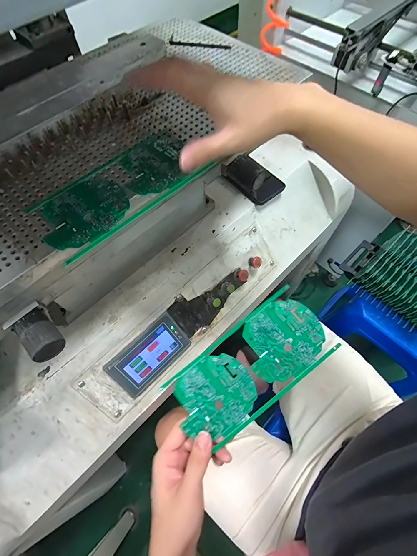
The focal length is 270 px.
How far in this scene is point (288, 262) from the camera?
0.615 meters

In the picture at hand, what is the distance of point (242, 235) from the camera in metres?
0.537

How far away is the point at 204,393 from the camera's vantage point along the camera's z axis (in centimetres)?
31.5

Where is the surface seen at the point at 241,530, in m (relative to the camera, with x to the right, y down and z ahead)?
(0.064, 0.495, 0.521)

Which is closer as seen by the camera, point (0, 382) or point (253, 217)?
point (0, 382)

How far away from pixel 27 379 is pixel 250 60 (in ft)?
2.004

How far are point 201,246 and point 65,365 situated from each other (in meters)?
0.299

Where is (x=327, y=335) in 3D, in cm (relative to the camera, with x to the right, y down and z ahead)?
(30.9, 14.9, 69.1)

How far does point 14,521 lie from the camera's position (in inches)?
16.17

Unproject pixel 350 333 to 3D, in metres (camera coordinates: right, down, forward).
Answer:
(0.451, 0.177, 0.847)

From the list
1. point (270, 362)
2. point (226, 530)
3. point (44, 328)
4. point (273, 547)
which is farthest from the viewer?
point (226, 530)

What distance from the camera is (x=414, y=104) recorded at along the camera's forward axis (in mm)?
625

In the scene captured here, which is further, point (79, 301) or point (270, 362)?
point (79, 301)

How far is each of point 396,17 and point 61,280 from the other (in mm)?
902

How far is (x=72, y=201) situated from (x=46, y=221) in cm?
3.5

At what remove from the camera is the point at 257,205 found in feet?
1.773

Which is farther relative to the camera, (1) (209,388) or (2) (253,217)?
(2) (253,217)

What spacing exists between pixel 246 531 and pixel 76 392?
17.01 inches

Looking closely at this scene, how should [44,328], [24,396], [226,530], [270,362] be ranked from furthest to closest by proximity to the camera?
1. [226,530]
2. [24,396]
3. [270,362]
4. [44,328]

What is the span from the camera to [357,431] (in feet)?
1.636

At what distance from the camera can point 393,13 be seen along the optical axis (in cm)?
57.8

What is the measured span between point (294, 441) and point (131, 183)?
0.589 meters

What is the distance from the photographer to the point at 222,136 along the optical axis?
0.256 m
